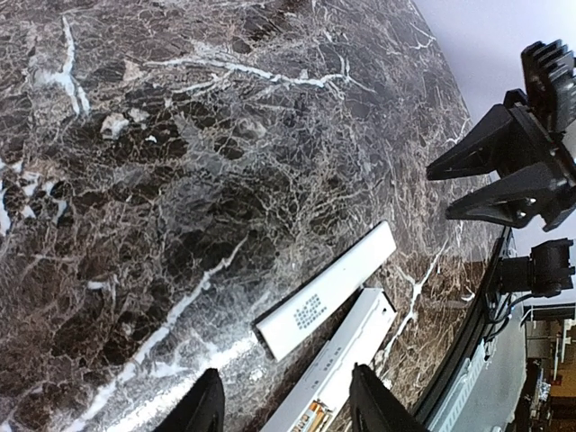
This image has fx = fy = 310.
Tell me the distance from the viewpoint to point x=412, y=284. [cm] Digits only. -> 27.9
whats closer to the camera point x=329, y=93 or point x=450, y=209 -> point x=450, y=209
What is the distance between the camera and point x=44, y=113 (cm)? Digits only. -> 11.9
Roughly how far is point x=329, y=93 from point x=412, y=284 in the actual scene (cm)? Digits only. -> 19.6
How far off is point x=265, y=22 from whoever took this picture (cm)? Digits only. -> 22.0
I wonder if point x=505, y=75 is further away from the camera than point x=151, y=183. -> Yes
